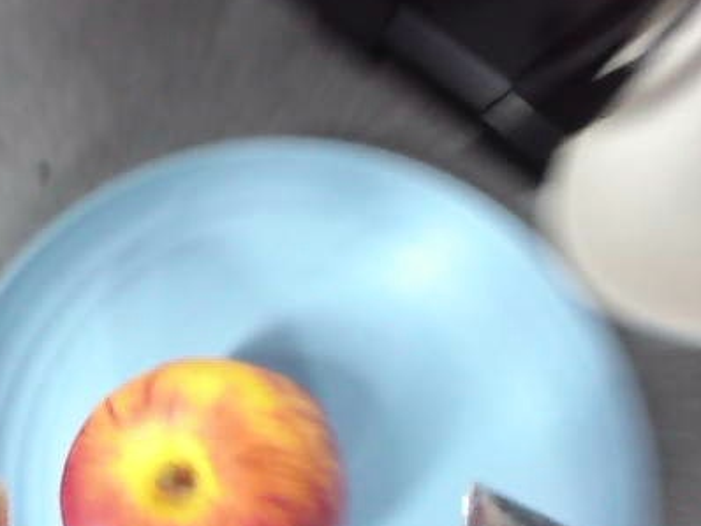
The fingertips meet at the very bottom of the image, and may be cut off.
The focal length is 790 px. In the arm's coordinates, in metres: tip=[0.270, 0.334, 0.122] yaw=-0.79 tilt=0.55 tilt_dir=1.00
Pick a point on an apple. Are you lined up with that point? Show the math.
Apple: pixel (199, 488)
Spot straight below the gripper: (263, 501)
Error right in the image ~ -0.016 m
Error up in the image ~ 0.003 m
Image right, in the arm's axes = (cos(yaw), sin(yaw)) = (cos(-0.79), sin(-0.79)) = (0.704, -0.710)
Image up, in the arm's axes = (-sin(yaw), cos(yaw)) = (0.710, 0.704)
Move = error right * image right + error up * image up = -0.016 * (0.704, -0.710) + 0.003 * (0.710, 0.704) = (-0.009, 0.013) m
Goal = tip + move = (0.270, 0.334) + (-0.009, 0.013) = (0.261, 0.347) m
Distance to move = sqrt((-0.009)**2 + 0.013**2) = 0.016 m
Lined up (within 0.02 m)? 0.016 < 0.02, so yes
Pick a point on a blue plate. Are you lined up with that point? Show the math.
Blue plate: pixel (455, 338)
Spot straight below the gripper: (263, 501)
Error right in the image ~ 0.051 m
Error up in the image ~ 0.047 m
Image right, in the arm's axes = (cos(yaw), sin(yaw)) = (cos(-0.79), sin(-0.79)) = (0.704, -0.710)
Image up, in the arm's axes = (-sin(yaw), cos(yaw)) = (0.710, 0.704)
Move = error right * image right + error up * image up = 0.051 * (0.704, -0.710) + 0.047 * (0.710, 0.704) = (0.069, -0.003) m
Goal = tip + move = (0.270, 0.334) + (0.069, -0.003) = (0.339, 0.331) m
Distance to move = sqrt(0.069**2 + (-0.003)**2) = 0.069 m
Lined up (within 0.02 m)? 0.069 >= 0.02, so no
